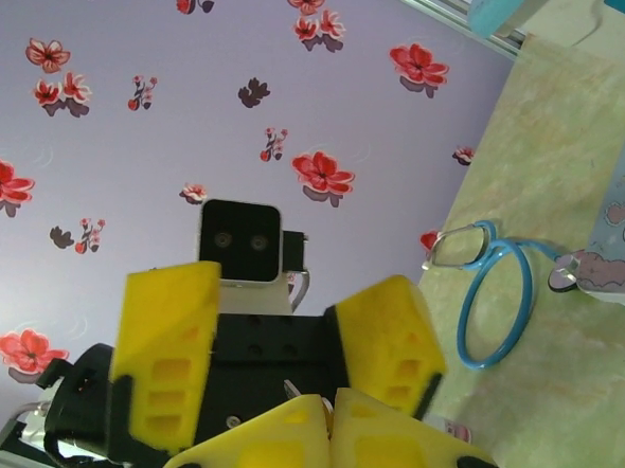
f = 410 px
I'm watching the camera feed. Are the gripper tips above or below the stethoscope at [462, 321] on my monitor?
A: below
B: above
A: below
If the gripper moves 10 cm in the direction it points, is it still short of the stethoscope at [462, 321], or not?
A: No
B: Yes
B: Yes
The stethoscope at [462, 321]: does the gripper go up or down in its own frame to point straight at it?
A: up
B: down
B: down
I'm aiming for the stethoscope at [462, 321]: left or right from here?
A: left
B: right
B: right
